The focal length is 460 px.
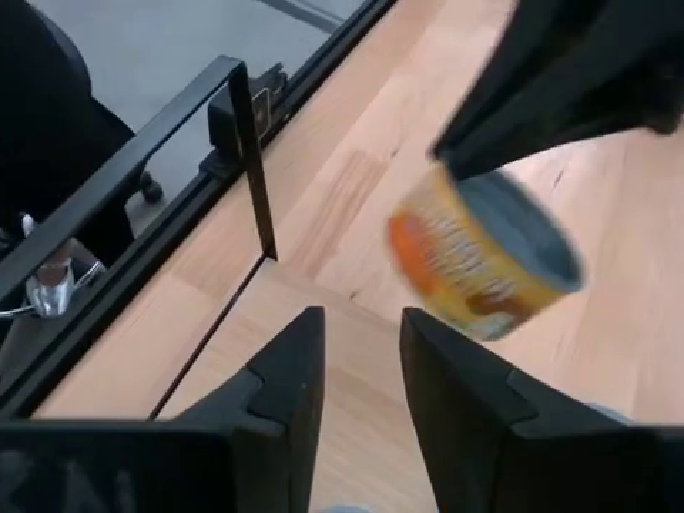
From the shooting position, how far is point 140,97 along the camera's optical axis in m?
1.464

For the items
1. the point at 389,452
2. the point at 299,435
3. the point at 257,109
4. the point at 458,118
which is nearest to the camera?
the point at 299,435

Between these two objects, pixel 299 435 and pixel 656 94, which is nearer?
pixel 299 435

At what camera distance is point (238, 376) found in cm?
7.1

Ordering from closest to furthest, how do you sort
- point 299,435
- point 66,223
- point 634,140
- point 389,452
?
point 299,435 < point 66,223 < point 389,452 < point 634,140

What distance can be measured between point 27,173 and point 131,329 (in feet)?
1.506

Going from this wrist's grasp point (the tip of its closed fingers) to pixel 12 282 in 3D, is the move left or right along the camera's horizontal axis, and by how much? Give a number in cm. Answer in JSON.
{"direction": "left", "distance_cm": 10.5}

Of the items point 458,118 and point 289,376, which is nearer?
point 289,376

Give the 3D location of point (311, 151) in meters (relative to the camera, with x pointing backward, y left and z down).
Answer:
(-0.398, 0.027, -0.090)

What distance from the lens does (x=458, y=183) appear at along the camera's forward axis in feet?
0.560

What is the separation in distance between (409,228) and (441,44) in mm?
421

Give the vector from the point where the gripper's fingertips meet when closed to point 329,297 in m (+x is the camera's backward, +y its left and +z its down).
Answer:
(-0.171, 0.013, 0.007)

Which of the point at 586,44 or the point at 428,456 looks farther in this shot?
the point at 586,44

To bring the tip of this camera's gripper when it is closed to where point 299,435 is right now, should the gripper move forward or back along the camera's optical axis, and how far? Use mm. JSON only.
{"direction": "back", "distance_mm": 42}

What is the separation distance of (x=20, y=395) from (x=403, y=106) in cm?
38.3

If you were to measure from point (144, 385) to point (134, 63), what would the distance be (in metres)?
1.573

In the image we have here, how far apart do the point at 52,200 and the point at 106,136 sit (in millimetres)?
124

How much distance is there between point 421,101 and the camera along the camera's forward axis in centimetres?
45.2

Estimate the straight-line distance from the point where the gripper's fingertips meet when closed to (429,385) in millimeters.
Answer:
26

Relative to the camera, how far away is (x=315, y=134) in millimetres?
409

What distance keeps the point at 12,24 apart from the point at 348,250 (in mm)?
512

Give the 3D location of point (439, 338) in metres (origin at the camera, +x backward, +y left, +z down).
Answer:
(-0.089, -0.018, 0.016)

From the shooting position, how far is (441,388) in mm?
81

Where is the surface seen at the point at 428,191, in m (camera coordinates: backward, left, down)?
(-0.158, -0.029, -0.022)

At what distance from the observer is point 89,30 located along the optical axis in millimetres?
1580

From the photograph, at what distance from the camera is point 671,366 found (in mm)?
350

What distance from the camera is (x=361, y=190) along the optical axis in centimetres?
38.4
